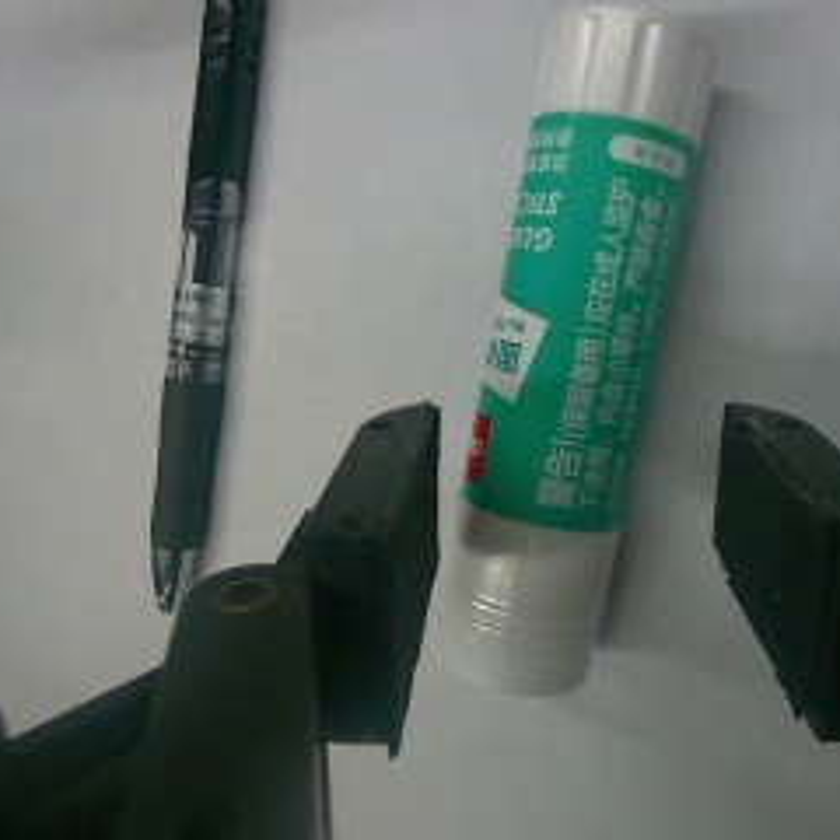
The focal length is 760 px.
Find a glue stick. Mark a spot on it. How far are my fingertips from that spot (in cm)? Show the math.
Where the fingertips would meet: at (573, 463), depth ≈ 11.2 cm
Glue stick: at (631, 64), depth ≈ 10.1 cm
Forward = object depth - fingertip depth = 10.1 - 11.2 = -1.1 cm
Right of the fingertips ≈ 0.7 cm
Down from the fingertips ≈ -5.3 cm
Straight-line distance = √(forward² + right² + down²) = √((-1.1)² + 0.7² + (-5.3)²) = 5.5 cm
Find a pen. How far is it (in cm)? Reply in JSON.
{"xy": [190, 407], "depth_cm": 16.5}
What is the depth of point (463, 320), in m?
0.140
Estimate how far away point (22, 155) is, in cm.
21.1
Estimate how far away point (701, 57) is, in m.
0.105
